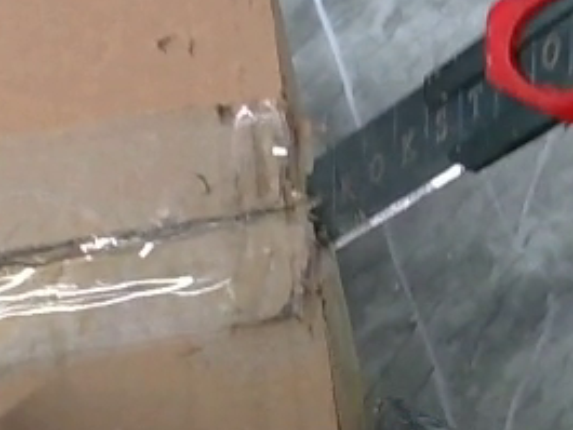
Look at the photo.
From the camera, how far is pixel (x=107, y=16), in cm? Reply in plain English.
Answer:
Relative to the camera, pixel (x=107, y=16) sits at a depth of 19.4 centimetres.
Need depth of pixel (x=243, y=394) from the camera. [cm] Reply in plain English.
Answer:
The distance between the lens and pixel (x=243, y=394) is 15.3 centimetres.
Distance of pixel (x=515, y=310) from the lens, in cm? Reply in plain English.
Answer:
Relative to the camera, pixel (x=515, y=310) sits at a depth of 25.9 centimetres.
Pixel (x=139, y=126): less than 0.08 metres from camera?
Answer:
No.
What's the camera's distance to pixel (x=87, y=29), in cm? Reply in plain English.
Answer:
From where the picture was taken, pixel (x=87, y=29) is about 19.3 centimetres away.
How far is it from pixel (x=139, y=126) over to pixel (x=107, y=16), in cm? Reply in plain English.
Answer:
Measured point to point, pixel (x=139, y=126) and pixel (x=107, y=16) are 3.2 centimetres apart.
